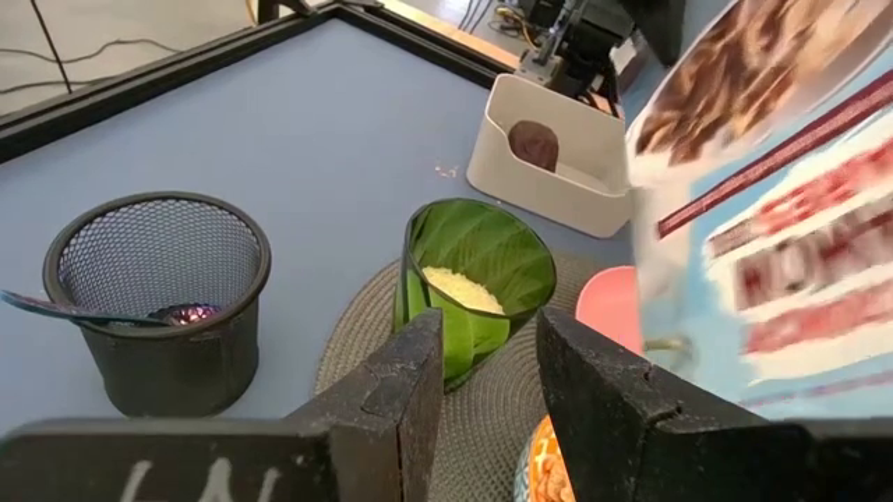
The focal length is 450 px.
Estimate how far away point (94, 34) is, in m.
1.866
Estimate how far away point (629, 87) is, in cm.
31.6
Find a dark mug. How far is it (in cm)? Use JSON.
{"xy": [159, 301], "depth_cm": 25.6}
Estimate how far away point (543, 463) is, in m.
0.251
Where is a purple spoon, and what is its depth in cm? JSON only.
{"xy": [81, 313], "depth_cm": 17.2}
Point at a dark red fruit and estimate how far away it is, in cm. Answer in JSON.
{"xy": [532, 144], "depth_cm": 48.2}
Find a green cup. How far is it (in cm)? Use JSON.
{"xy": [468, 285], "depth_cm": 31.4}
